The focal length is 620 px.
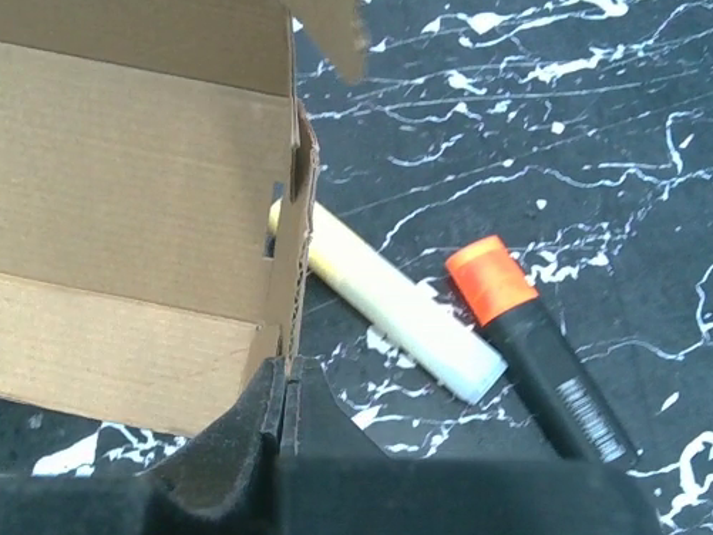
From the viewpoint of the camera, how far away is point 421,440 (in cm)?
23.9

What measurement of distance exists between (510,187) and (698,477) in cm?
14.6

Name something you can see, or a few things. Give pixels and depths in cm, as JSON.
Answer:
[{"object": "cream marker", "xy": [384, 306], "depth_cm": 25.1}, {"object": "orange-capped marker", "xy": [534, 356], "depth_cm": 24.4}]

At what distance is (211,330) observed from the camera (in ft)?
0.772

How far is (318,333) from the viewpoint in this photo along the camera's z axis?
0.258 m

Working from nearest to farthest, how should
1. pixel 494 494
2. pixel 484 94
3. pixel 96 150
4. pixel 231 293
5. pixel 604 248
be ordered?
pixel 494 494
pixel 96 150
pixel 231 293
pixel 604 248
pixel 484 94

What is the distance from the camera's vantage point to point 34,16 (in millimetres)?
170

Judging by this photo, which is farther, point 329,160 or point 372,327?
point 329,160

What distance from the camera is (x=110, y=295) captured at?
232 millimetres

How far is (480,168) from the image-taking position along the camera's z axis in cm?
30.5

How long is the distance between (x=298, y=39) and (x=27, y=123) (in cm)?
17.7

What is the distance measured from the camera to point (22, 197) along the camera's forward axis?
0.209 m

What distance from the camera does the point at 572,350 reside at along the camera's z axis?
24.8 centimetres

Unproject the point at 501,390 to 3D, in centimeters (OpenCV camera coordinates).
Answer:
(5.8, 5.0, 25.1)

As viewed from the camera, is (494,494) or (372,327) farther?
(372,327)

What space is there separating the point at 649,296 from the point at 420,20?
19.2 centimetres

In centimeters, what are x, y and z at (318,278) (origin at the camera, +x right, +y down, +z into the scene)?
(-1.7, 0.5, 27.0)
